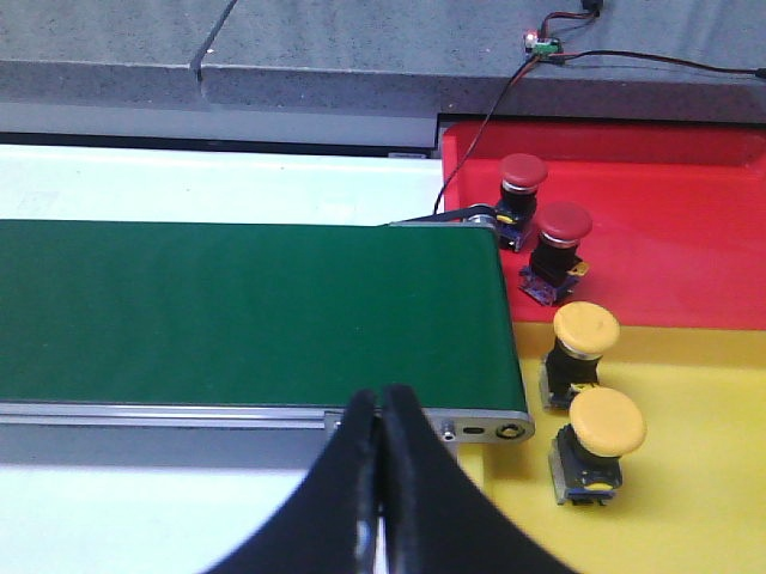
### Width across the red button @ (522, 170), please. Report lengths in cm.
3.5

### Edge to edge, how wide is the yellow button @ (607, 421)? Report lengths in cm.
3.7

